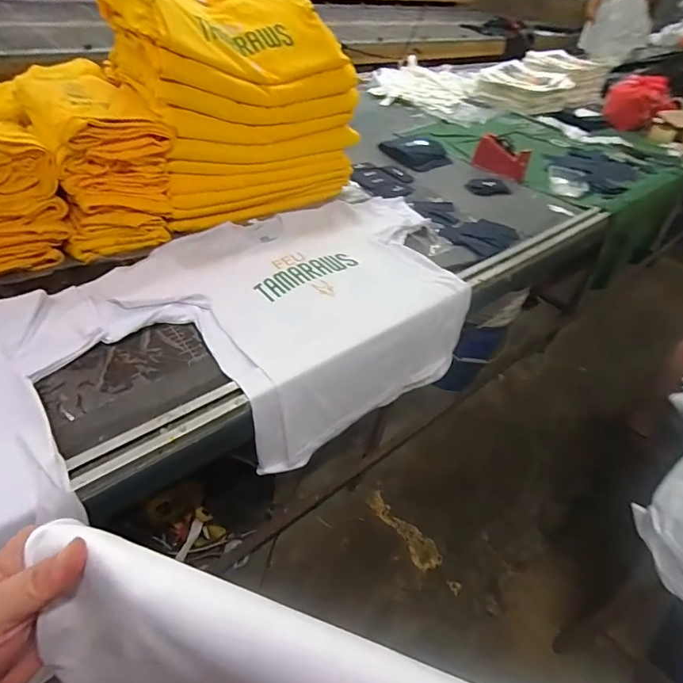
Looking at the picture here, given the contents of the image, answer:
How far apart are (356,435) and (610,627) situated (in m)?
0.84

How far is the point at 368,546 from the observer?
1.40 meters

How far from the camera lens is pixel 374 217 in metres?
1.23

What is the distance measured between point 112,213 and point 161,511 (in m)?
0.83

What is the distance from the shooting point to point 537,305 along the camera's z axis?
2.23 metres

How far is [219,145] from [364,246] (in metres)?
0.42

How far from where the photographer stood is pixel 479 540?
1463 millimetres

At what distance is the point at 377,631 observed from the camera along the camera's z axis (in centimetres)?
121.0

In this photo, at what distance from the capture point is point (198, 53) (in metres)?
0.92

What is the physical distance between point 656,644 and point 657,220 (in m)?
1.47

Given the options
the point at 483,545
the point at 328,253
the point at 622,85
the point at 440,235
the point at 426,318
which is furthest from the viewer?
the point at 622,85

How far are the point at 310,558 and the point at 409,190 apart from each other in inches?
46.83

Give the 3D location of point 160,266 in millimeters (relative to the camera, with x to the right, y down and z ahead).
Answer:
(-390, -162, 932)

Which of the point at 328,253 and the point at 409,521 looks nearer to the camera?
the point at 328,253

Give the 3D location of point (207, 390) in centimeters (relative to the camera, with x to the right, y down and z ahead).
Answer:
(-23.0, 8.3, 74.9)

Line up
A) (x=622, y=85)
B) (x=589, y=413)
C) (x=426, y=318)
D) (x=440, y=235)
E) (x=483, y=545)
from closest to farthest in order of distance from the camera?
(x=426, y=318), (x=440, y=235), (x=483, y=545), (x=589, y=413), (x=622, y=85)

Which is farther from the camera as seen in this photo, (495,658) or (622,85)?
(622,85)

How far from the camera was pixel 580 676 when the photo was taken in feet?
4.10

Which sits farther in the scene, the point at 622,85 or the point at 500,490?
the point at 622,85

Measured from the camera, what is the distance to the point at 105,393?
726mm

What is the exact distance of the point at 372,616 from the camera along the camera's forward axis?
1244 millimetres

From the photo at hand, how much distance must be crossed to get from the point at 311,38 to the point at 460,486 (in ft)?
4.68

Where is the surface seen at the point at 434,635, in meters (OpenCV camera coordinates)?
(0.248, 0.788, 1.222)
